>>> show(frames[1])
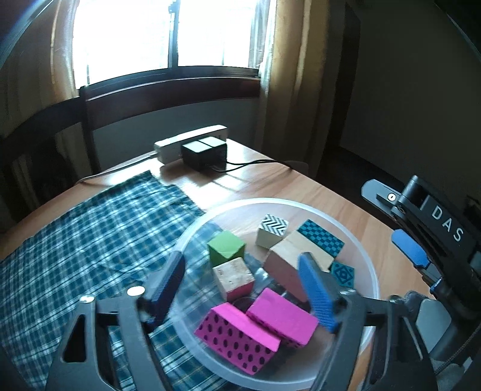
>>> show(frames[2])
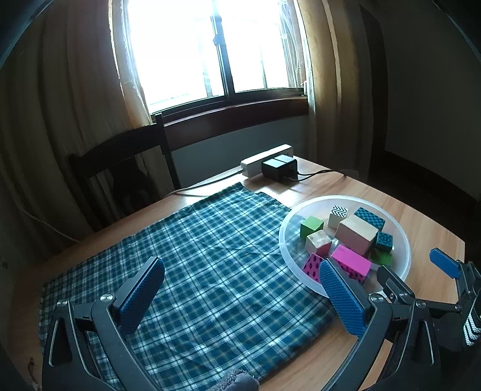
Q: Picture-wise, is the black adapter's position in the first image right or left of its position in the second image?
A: left
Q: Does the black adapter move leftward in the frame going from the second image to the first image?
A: yes
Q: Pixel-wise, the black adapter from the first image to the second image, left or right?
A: right
